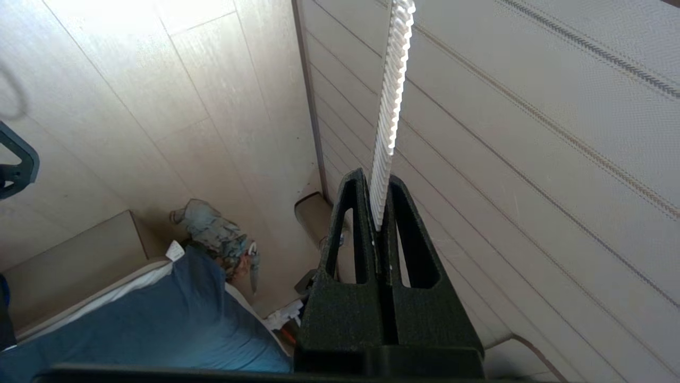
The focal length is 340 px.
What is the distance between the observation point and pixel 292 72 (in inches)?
47.38

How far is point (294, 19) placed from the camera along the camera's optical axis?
3.519 ft

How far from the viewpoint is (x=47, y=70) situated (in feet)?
2.664

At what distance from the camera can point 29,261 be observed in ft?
3.649

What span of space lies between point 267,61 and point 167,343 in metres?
0.901

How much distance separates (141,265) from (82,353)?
26.9 cm

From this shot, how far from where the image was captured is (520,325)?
2.793ft

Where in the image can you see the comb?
(390, 96)

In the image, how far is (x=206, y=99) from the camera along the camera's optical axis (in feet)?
3.582

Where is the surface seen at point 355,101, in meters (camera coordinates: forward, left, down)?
(1.003, -0.037, -0.266)

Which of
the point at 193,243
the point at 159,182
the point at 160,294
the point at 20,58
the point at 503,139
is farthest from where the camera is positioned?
the point at 193,243

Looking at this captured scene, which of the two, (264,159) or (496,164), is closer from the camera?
(496,164)

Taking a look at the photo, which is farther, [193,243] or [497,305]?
[193,243]

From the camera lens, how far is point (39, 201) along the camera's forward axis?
3.303 feet

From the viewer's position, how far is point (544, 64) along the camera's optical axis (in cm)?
46.2

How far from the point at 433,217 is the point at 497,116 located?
43.4cm

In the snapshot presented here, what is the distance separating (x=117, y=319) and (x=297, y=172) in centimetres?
88.9

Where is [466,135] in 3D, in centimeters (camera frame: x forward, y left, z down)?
(66.7, -24.1, -11.1)
